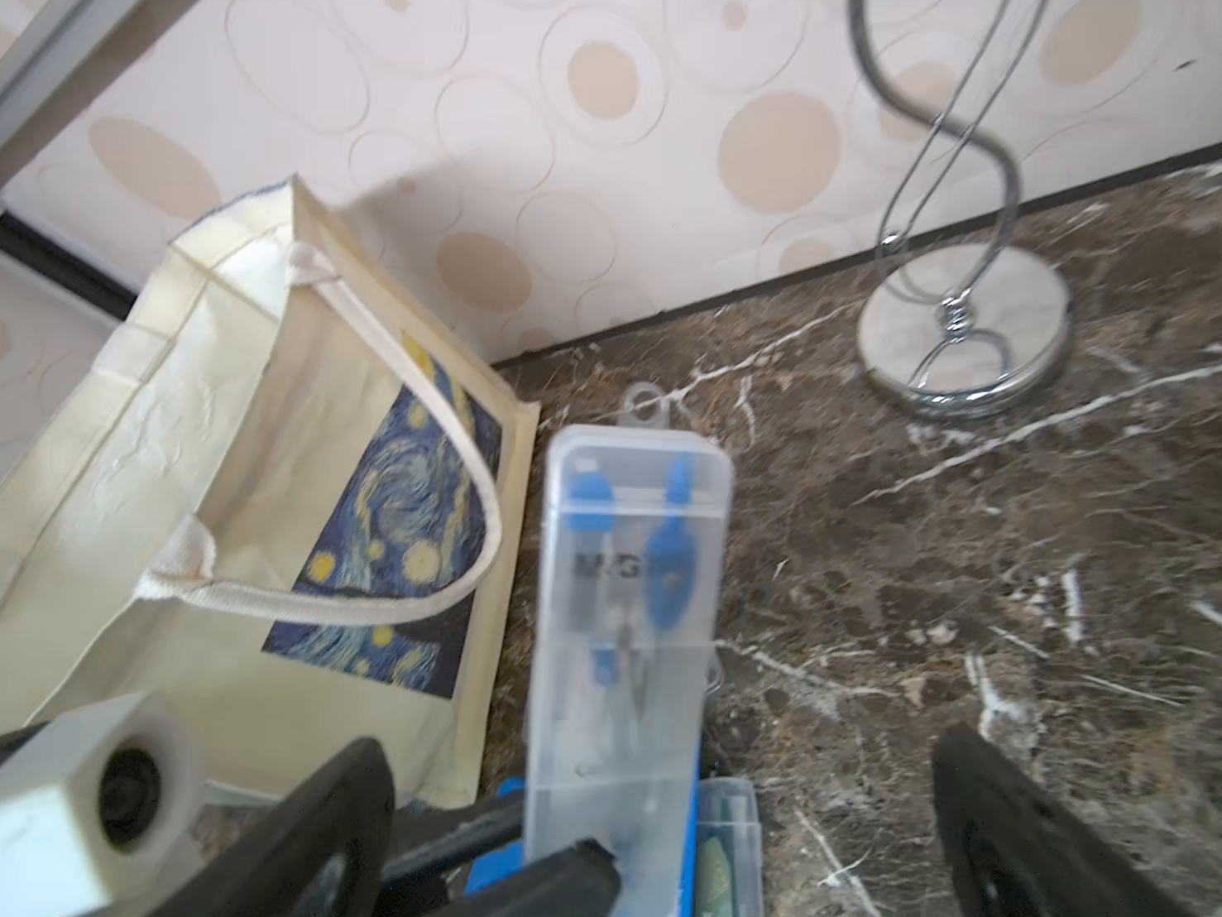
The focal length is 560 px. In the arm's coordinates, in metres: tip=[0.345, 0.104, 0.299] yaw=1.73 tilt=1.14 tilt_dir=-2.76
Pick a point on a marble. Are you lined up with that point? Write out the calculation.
Marble: pixel (1144, 574)
Spot straight below the gripper: (888, 840)
Offset right in the picture ~ 0.162 m
Offset up in the picture ~ 0.114 m
Picture right, in the arm's axes = (cos(yaw), sin(yaw)) = (cos(1.73), sin(1.73)) = (-0.159, 0.987)
Picture up, in the arm's axes = (-sin(yaw), cos(yaw)) = (-0.987, -0.159)
Move = offset right * picture right + offset up * picture up = 0.162 * (-0.159, 0.987) + 0.114 * (-0.987, -0.159) = (-0.138, 0.142) m
Target = tip + move = (0.345, 0.104) + (-0.138, 0.142) = (0.207, 0.246) m
Distance to move = sqrt((-0.138)**2 + 0.142**2) = 0.198 m
Lined up (within 0.02 m)? 0.198 >= 0.02, so no
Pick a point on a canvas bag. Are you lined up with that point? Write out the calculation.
Canvas bag: pixel (240, 492)
Spot straight below the gripper: (888, 840)
Offset right in the picture ~ -0.249 m
Offset up in the picture ~ 0.129 m
Picture right, in the arm's axes = (cos(yaw), sin(yaw)) = (cos(1.73), sin(1.73)) = (-0.159, 0.987)
Picture up, in the arm's axes = (-sin(yaw), cos(yaw)) = (-0.987, -0.159)
Move = offset right * picture right + offset up * picture up = -0.249 * (-0.159, 0.987) + 0.129 * (-0.987, -0.159) = (-0.088, -0.266) m
Target = tip + move = (0.345, 0.104) + (-0.088, -0.266) = (0.257, -0.162) m
Distance to move = sqrt((-0.088)**2 + (-0.266)**2) = 0.280 m
Lined up (within 0.02 m)? 0.280 >= 0.02, so no
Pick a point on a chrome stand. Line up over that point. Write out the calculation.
Chrome stand: pixel (956, 353)
Spot straight below the gripper: (888, 840)
Offset right in the picture ~ 0.111 m
Offset up in the picture ~ 0.272 m
Picture right, in the arm's axes = (cos(yaw), sin(yaw)) = (cos(1.73), sin(1.73)) = (-0.159, 0.987)
Picture up, in the arm's axes = (-sin(yaw), cos(yaw)) = (-0.987, -0.159)
Move = offset right * picture right + offset up * picture up = 0.111 * (-0.159, 0.987) + 0.272 * (-0.987, -0.159) = (-0.286, 0.066) m
Target = tip + move = (0.345, 0.104) + (-0.286, 0.066) = (0.059, 0.170) m
Distance to move = sqrt((-0.286)**2 + 0.066**2) = 0.294 m
Lined up already (within 0.02 m)? 0.294 >= 0.02, so no
